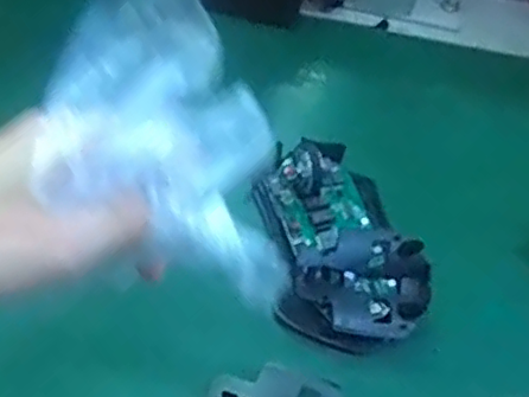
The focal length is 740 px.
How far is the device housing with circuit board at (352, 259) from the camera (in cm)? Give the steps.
Edge pixels: (341, 144), (341, 351)
Physical span ≈ 10.7 cm
Span in pixels = 351 - 144 = 207 px
Depth = focal length × physical span / span in pixels = 740 × 10.7 / 207 = 38.3 cm
